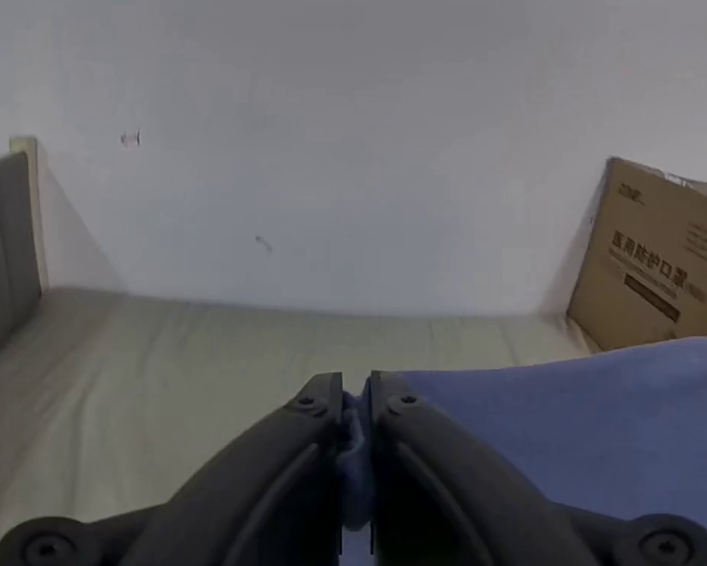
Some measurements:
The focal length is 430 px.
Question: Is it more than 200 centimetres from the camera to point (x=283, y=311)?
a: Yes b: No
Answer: b

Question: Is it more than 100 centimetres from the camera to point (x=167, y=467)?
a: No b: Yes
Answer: a

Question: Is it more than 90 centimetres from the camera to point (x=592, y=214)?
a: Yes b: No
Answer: a

